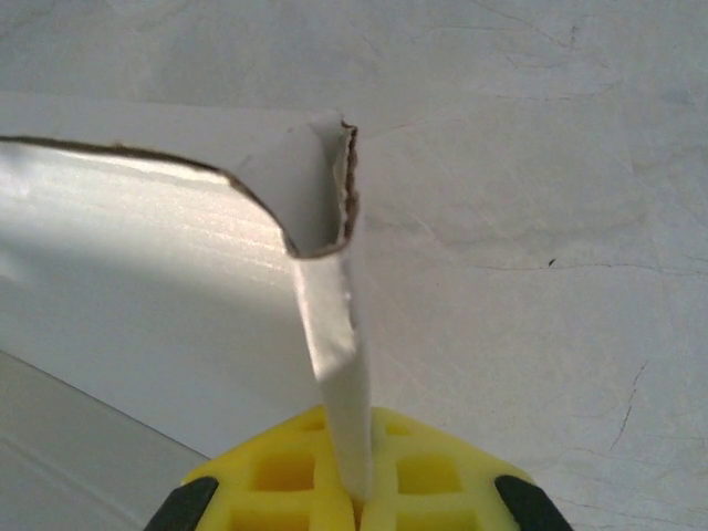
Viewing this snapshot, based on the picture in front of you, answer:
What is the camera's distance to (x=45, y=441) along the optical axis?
0.715 ft

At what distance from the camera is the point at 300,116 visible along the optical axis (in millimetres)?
193

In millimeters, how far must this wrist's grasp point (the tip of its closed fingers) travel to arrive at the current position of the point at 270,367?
103

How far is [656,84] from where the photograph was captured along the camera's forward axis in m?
0.187

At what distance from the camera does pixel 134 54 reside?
0.637 ft

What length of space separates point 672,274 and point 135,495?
0.911 ft

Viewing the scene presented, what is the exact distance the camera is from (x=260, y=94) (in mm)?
194

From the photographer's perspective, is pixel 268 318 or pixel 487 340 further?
pixel 487 340

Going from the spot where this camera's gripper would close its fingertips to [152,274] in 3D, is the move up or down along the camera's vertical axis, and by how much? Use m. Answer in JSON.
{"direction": "up", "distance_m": 0.032}

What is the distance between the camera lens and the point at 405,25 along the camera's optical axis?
7.42 inches

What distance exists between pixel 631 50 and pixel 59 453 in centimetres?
32.9

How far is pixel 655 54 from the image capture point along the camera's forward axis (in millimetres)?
185

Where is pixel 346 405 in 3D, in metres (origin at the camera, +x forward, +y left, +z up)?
(0.065, 0.000, -0.021)

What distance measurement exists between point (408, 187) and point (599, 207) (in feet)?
0.280

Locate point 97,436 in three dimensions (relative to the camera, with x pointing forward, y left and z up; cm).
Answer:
(21.7, 12.6, -8.5)

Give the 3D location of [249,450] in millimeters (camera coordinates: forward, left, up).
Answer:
(72, 17, -31)

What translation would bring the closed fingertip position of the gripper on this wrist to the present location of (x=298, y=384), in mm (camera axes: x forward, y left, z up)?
(96, 24, -16)

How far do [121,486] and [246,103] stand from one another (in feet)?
0.649

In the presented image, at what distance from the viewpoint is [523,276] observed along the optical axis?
197 millimetres

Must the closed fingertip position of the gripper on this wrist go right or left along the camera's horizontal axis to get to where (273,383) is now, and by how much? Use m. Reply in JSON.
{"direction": "left", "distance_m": 0.035}

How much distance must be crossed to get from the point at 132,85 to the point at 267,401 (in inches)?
6.12

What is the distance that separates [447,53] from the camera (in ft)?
0.619

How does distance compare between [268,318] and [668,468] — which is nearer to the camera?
[268,318]

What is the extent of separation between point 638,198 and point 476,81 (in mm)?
89
